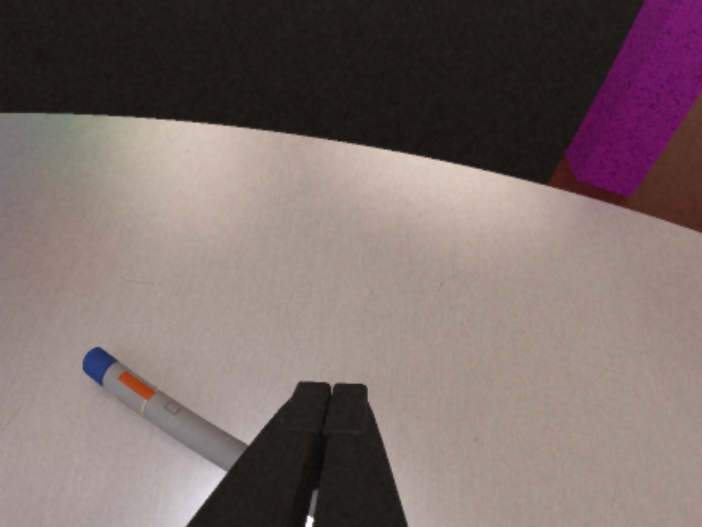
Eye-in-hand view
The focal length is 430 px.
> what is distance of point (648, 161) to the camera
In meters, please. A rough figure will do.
Somewhere near 1.24m.
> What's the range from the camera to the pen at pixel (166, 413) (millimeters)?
That's 118mm.
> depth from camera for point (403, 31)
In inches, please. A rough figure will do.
Approximately 19in.
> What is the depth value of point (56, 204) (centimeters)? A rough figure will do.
That's 18cm.
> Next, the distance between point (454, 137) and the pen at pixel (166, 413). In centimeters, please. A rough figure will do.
The distance is about 58cm.
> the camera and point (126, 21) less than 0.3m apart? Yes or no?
No
